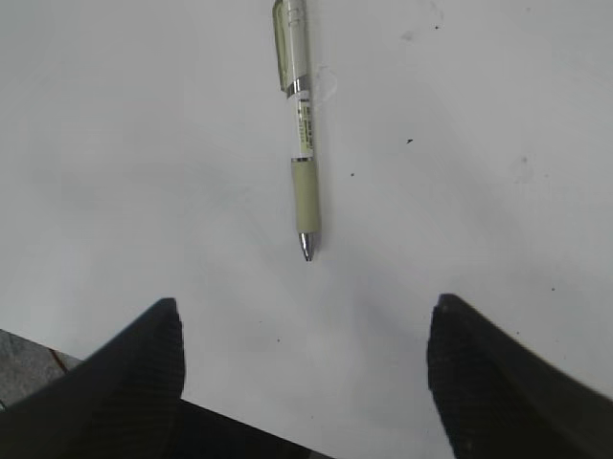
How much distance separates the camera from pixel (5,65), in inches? 10.9 inches
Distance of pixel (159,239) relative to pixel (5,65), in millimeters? 136 millimeters
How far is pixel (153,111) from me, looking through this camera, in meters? 0.262 meters
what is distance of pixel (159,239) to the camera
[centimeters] 27.5 centimeters
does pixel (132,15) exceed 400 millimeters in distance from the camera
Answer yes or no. no
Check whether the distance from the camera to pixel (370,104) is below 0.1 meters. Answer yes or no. no
